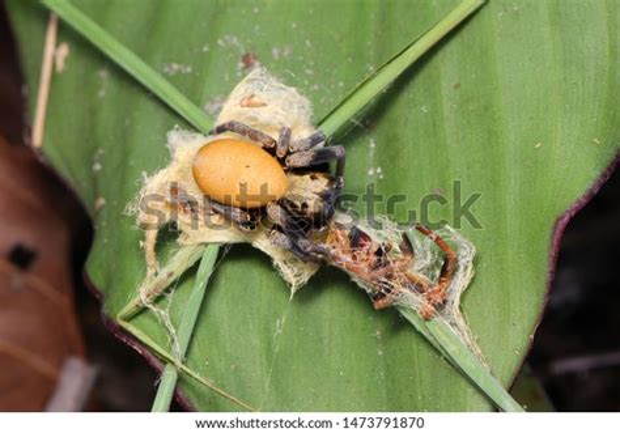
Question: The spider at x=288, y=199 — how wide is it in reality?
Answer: 1.6 cm.

